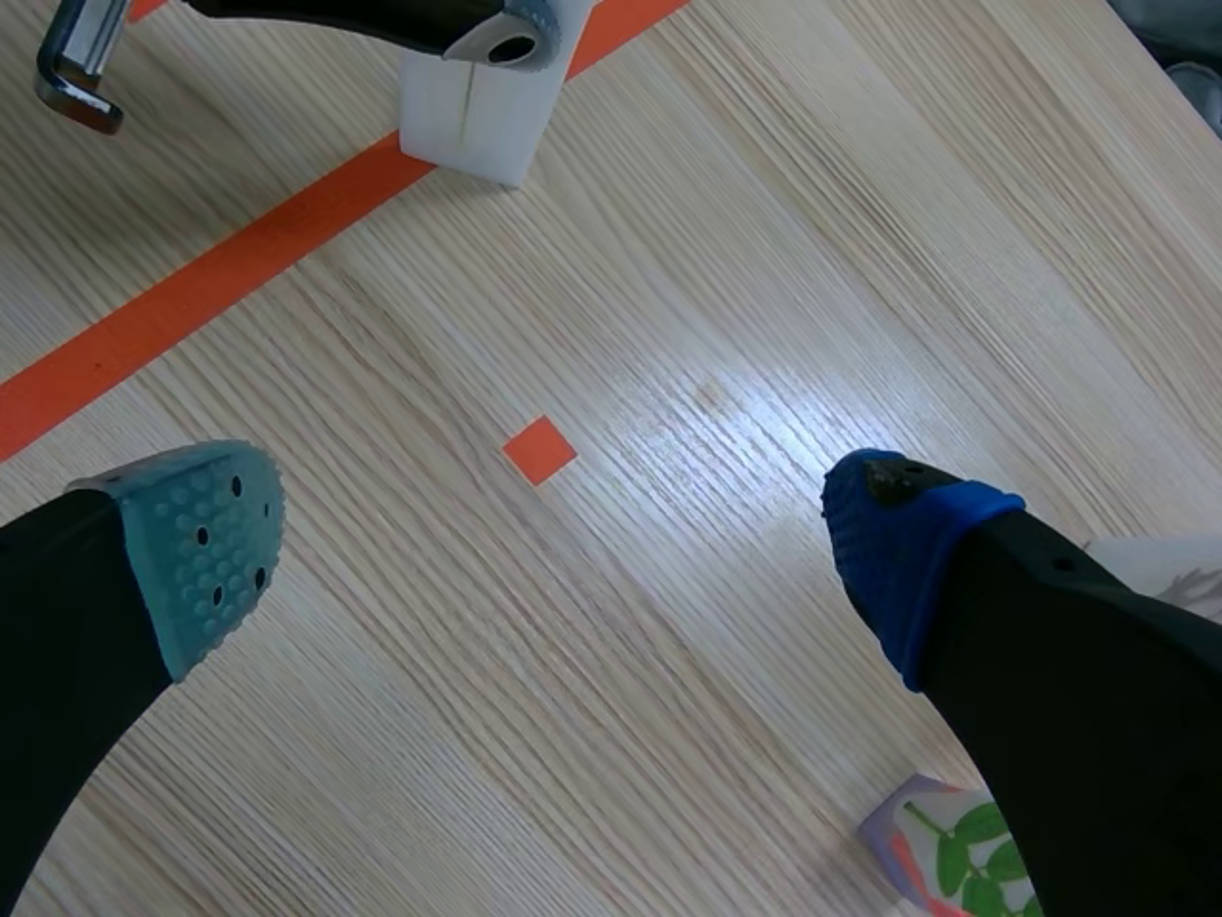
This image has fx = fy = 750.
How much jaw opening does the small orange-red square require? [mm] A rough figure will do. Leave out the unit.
20
